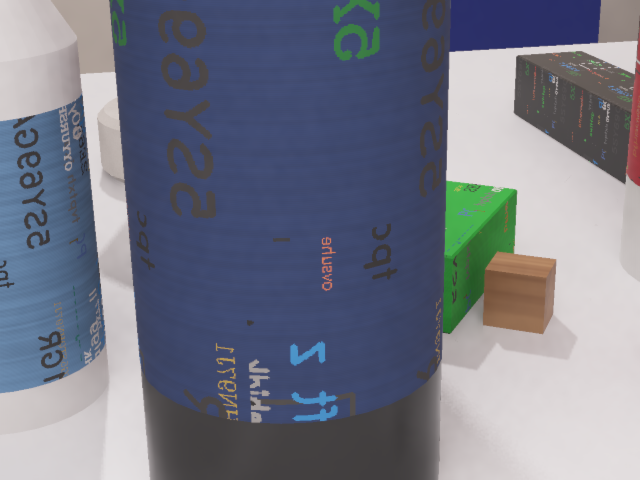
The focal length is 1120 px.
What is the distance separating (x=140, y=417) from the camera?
0.37m

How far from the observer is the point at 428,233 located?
289 mm

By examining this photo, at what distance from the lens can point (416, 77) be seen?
269 mm

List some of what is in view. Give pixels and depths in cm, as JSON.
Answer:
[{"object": "block", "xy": [519, 292], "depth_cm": 42.0}]

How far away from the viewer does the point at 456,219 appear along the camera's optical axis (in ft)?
1.47

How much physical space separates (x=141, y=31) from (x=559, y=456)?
0.596 ft

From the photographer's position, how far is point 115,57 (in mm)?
282

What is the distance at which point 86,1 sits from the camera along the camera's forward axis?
123.32 inches

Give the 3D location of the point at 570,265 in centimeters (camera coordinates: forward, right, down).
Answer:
(48.5, 10.9, 1.1)

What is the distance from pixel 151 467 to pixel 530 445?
0.12m

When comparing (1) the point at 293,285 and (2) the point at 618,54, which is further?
(2) the point at 618,54

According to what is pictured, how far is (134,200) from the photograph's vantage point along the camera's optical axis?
28.9cm

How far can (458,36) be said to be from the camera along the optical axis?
2.57 meters

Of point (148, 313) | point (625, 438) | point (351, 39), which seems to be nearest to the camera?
point (351, 39)

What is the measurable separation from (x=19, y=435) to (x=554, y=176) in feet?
1.12

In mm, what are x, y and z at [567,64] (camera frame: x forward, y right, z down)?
(681, 151, -107)

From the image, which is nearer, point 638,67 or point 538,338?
point 538,338

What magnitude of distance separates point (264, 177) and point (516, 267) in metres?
0.18
